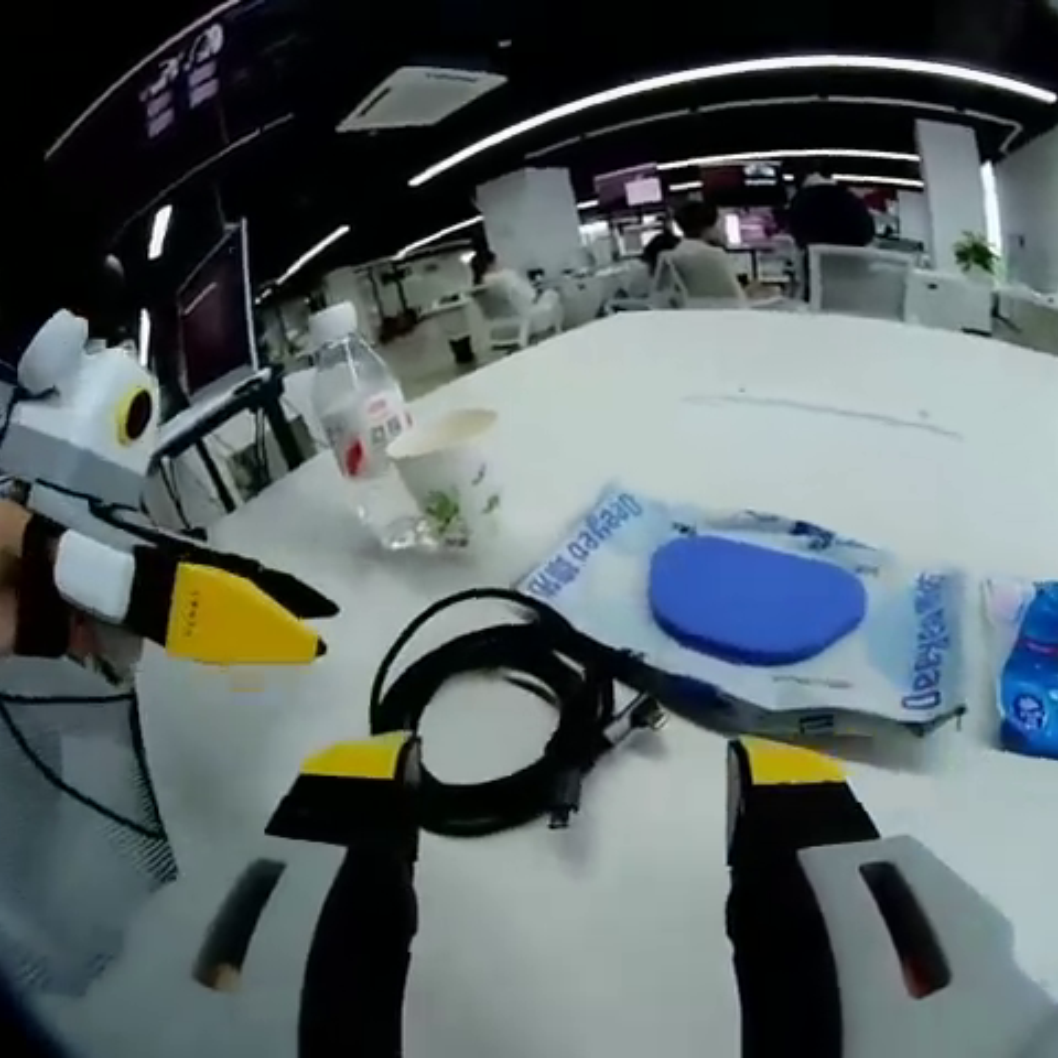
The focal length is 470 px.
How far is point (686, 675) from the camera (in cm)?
16.9
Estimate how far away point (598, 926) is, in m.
0.108
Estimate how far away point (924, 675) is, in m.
0.130
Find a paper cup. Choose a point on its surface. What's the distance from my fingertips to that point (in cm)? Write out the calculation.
Where the fingertips would meet: pixel (607, 726), depth ≈ 12.8 cm
Paper cup: pixel (441, 461), depth ≈ 24.6 cm
Forward = object depth - fingertip depth = 24.6 - 12.8 = 11.8 cm
Right of the fingertips ≈ -8.0 cm
Down from the fingertips ≈ -9.7 cm
Total distance = √(forward² + right² + down²) = √(11.8² + (-8.0)² + (-9.7)²) = 17.2 cm
